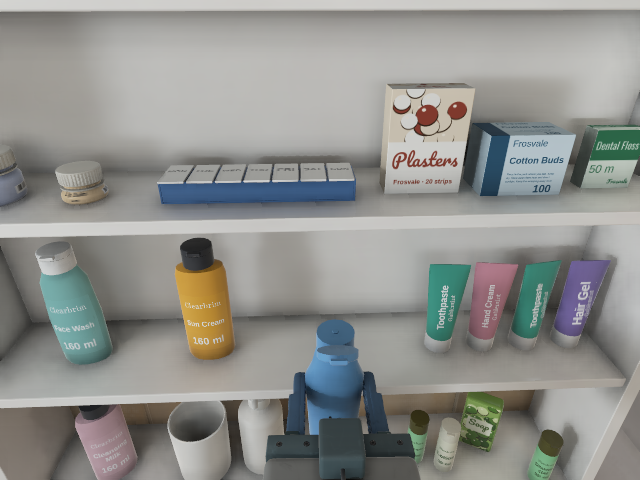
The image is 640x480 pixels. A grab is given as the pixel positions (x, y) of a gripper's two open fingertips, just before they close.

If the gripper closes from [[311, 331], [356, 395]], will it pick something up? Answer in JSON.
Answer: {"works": true}

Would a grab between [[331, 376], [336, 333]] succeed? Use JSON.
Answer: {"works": false, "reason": "finger_hits_object"}

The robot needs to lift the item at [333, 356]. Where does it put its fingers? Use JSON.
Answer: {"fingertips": [[305, 360], [367, 358]]}

